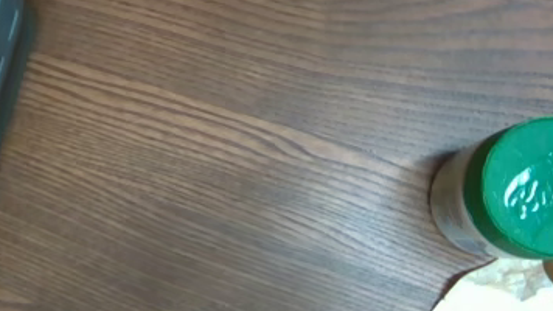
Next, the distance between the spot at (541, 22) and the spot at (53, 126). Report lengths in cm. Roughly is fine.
I get 33 centimetres.
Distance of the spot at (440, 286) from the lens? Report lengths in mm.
Approximately 313 millimetres.
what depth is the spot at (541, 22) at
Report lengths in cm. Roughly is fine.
34 centimetres.
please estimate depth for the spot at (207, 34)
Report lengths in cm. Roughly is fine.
About 34 centimetres.
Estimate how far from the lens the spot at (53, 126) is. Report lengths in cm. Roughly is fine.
Looks like 33 centimetres.
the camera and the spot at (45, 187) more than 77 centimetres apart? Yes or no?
No.
